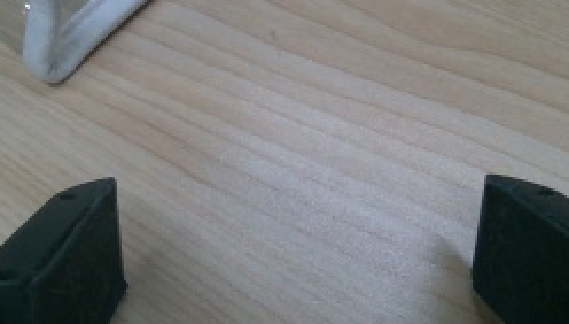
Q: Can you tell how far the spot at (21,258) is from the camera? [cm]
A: That's 6.1 cm.
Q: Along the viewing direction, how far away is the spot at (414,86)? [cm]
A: I'd estimate 13.2 cm.
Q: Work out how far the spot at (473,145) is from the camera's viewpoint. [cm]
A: The spot at (473,145) sits about 12.3 cm away.
